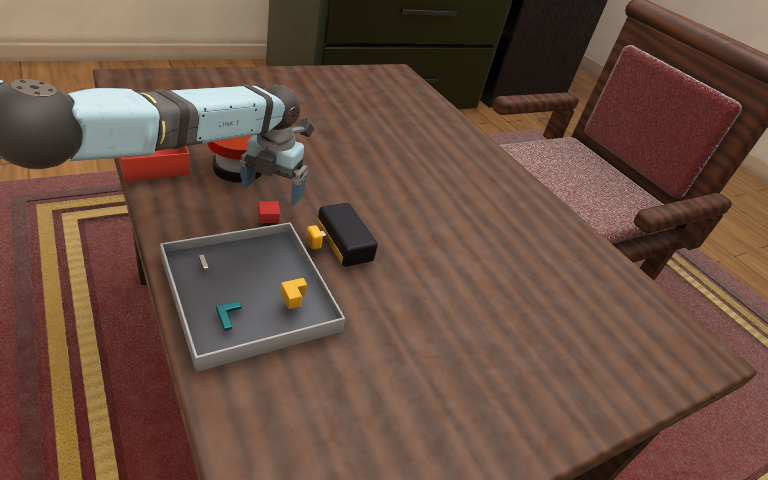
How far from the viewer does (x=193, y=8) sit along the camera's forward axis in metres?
3.23

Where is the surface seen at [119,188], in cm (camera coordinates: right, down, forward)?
(-111.3, -21.7, 222.4)

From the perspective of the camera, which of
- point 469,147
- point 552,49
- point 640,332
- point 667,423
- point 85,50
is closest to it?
point 667,423

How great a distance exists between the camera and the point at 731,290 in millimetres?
2513

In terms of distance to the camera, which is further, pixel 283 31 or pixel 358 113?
pixel 283 31

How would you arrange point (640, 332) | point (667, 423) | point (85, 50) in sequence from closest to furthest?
1. point (667, 423)
2. point (640, 332)
3. point (85, 50)

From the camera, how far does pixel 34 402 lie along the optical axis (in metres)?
1.46

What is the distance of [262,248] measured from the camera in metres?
0.99

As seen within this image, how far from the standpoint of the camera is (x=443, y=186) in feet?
4.29

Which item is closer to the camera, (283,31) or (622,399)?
(622,399)

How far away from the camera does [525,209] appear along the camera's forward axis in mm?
1299

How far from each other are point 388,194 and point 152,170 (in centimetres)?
51.1

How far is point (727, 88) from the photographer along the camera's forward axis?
1723 mm

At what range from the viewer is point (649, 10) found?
1.90m

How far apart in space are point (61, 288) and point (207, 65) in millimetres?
2007

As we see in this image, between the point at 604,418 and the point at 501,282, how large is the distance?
31.7 centimetres

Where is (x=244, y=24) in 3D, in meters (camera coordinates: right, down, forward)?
(-0.906, -1.399, 3.431)

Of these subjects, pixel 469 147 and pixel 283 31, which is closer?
pixel 469 147

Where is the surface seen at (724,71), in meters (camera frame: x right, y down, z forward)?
(1.110, -0.549, 1.722)

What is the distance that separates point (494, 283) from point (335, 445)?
481mm

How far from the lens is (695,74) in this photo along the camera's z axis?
1.80m

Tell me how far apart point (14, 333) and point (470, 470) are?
1.53 metres

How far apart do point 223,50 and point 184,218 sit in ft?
8.97
